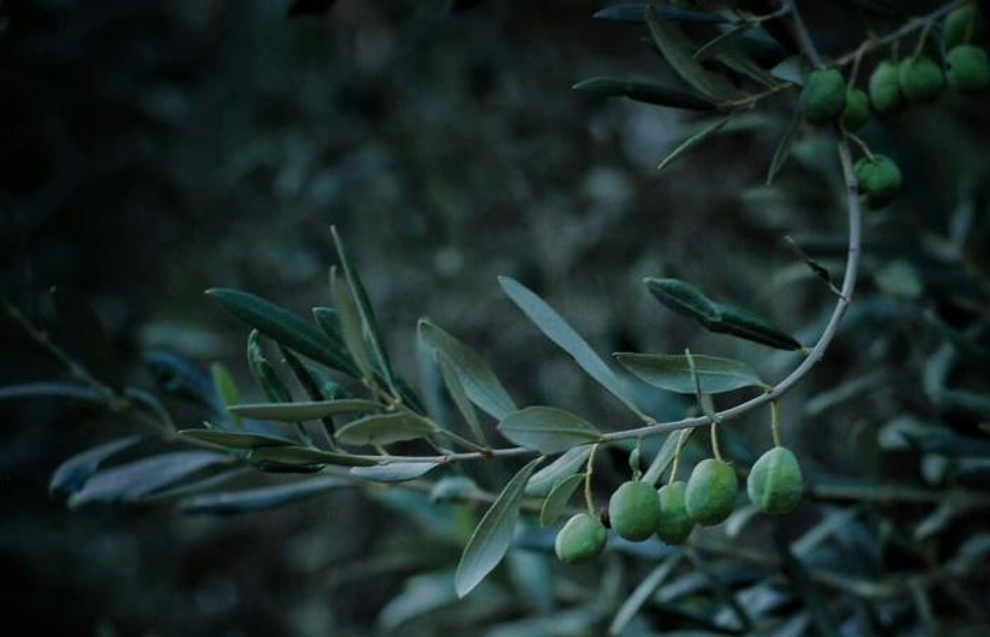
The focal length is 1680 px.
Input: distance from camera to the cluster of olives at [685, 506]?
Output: Looks like 46.7 cm.
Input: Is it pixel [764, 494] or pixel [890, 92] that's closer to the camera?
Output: Pretty sure it's pixel [764, 494].
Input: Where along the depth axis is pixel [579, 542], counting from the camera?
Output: Somewhere near 47.3 cm.
